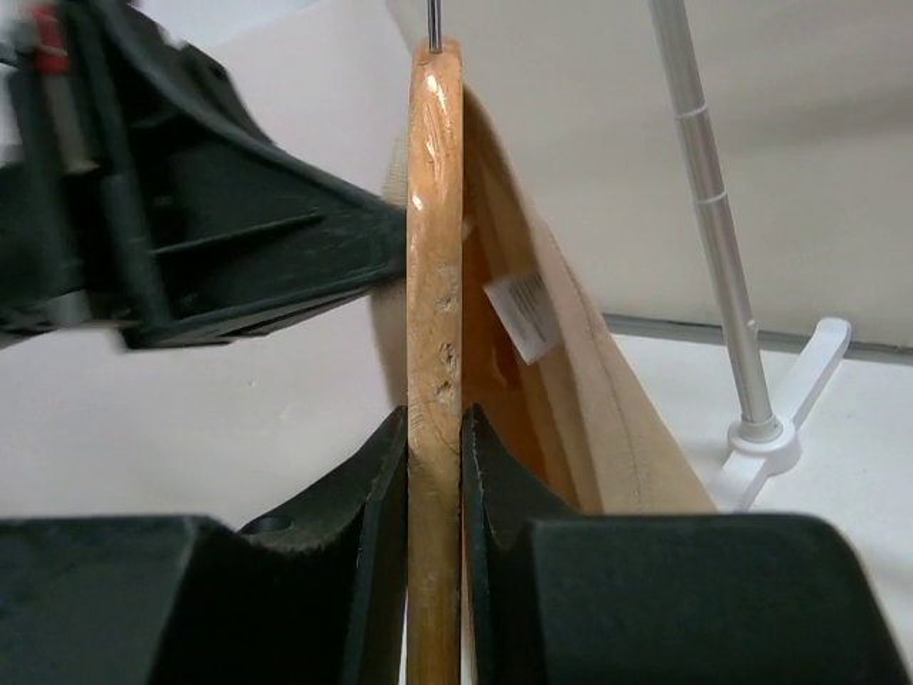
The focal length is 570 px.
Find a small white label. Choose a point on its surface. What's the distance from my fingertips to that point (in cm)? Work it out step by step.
Where the fingertips would meet: at (439, 419), depth ~ 14.9 cm
Small white label: at (521, 303), depth ~ 16.5 cm
Forward = object depth - fingertip depth = 16.5 - 14.9 = 1.6 cm
Right of the fingertips ~ 2.3 cm
Down from the fingertips ~ -3.2 cm
Total distance = sqrt(forward**2 + right**2 + down**2) = sqrt(1.6**2 + 2.3**2 + (-3.2)**2) = 4.3 cm
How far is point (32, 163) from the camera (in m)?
0.15
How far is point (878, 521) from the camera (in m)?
0.41
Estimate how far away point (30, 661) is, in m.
0.03
